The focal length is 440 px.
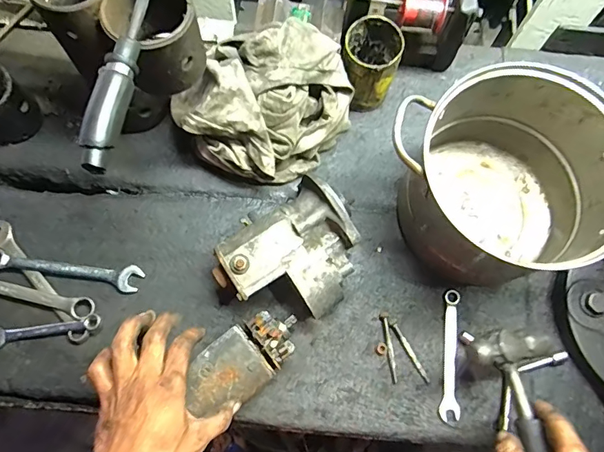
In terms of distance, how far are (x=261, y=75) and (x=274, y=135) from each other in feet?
0.233

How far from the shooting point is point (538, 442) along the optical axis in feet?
1.445

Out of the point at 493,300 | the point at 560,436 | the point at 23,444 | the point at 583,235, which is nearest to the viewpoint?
the point at 560,436

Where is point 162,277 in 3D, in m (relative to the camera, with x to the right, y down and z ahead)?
(-0.186, 0.069, 0.589)

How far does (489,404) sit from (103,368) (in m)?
0.442

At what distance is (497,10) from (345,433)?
1114mm

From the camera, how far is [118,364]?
0.401 meters

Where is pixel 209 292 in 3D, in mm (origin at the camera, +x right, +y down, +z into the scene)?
(-121, 88, 581)

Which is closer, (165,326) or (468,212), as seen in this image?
(165,326)

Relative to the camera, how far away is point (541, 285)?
591mm

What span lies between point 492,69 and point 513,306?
0.988ft

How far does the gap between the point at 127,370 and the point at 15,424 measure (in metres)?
1.241

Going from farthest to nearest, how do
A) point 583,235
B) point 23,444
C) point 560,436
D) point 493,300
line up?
point 23,444 > point 493,300 > point 583,235 > point 560,436

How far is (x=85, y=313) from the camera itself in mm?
571

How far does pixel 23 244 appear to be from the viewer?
0.595m

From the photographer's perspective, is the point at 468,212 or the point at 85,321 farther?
the point at 468,212

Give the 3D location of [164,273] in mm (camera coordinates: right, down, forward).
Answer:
(-184, 63, 591)

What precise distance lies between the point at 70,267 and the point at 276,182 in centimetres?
29.5

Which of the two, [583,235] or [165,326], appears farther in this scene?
[583,235]

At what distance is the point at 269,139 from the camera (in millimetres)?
541

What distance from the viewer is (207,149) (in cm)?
57.6

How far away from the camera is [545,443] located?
0.436 m

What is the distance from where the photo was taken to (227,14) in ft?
2.781
